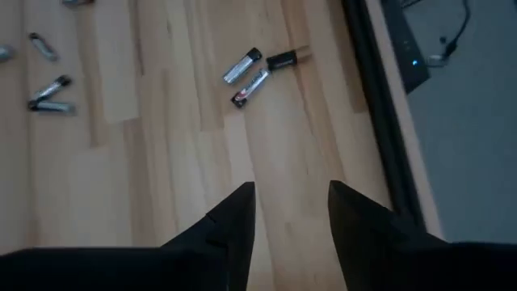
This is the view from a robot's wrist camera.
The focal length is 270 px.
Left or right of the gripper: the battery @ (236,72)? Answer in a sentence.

The lateral correction needed for the battery @ (236,72) is to the left.

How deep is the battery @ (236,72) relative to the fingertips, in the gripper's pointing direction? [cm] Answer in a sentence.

The along-axis distance from the fingertips to the battery @ (236,72) works out to 20.3 centimeters.

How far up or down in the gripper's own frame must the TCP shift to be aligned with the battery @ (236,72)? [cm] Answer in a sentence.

The up/down offset of the battery @ (236,72) from the tool axis, in the tool frame, is 3.0 centimeters up.

